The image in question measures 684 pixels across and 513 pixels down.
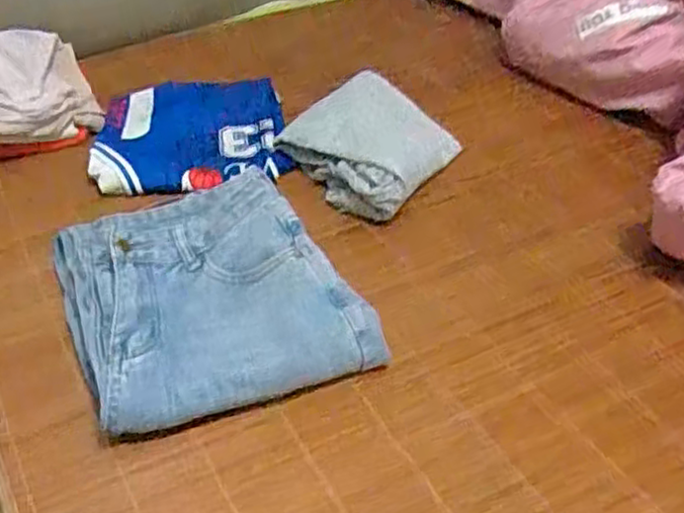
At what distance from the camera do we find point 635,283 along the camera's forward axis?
2.681 feet

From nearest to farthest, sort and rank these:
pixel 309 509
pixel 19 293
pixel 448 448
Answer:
pixel 309 509 → pixel 448 448 → pixel 19 293

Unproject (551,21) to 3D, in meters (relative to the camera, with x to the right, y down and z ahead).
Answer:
(0.277, -0.322, 1.060)

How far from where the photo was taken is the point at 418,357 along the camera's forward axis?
691mm

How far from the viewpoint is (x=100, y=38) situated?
4.743 ft

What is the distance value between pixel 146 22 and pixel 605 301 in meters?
1.003

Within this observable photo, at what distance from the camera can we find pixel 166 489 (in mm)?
556

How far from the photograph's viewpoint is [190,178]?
82.7 cm

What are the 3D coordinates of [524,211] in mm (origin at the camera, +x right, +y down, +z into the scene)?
(202, -53, 894)

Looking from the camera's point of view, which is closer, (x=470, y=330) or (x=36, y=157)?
(x=470, y=330)

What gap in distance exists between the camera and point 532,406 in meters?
0.670

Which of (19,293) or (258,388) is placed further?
(19,293)

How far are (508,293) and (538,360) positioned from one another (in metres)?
0.086

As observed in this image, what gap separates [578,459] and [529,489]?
54mm

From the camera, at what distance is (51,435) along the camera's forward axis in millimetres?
587

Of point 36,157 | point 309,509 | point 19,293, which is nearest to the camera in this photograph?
point 309,509

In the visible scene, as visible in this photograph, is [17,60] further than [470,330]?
Yes

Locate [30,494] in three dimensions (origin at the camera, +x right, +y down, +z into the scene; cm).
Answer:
(-24.1, 18.6, 54.3)

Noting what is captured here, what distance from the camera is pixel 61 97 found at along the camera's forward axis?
85.9 centimetres

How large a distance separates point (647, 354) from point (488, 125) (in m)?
0.458

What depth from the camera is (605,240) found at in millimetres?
868

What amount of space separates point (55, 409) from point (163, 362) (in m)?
0.106

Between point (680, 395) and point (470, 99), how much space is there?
54.7 centimetres
